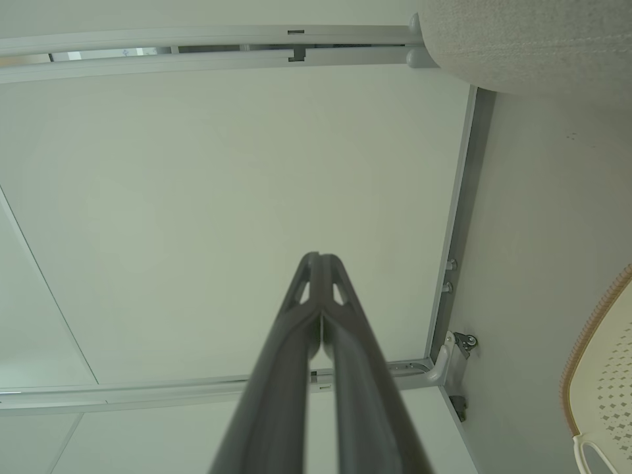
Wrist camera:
### Work out which of pixel (631, 293) and pixel (208, 57) is closer to the camera.
Options: pixel (631, 293) | pixel (208, 57)
pixel (631, 293)

### Work out which of pixel (464, 33) and pixel (280, 232) is closer to the camera.
Options: pixel (280, 232) | pixel (464, 33)
pixel (464, 33)

### Work out which of pixel (494, 374) and pixel (590, 141) is closer to the camera.
Options: pixel (590, 141) | pixel (494, 374)
pixel (590, 141)

### What's the length of the vector from pixel (464, 33) to pixel (631, 293)?
Options: 19.8 centimetres | 33.4 centimetres
33.4 centimetres

### Guess how far pixel (443, 103) is from the lens.
Options: 51.6 centimetres | 23.2 centimetres | 34.6 centimetres | 77.0 centimetres
77.0 centimetres

### I want to know how far pixel (208, 57) is from pixel (443, 103).
Options: 105.5 centimetres | 54.9 centimetres
54.9 centimetres

### Pixel (280, 232) and pixel (590, 141): distance?
Options: 275.7 centimetres | 136.7 centimetres | 67.7 centimetres | 556.1 centimetres
67.7 centimetres

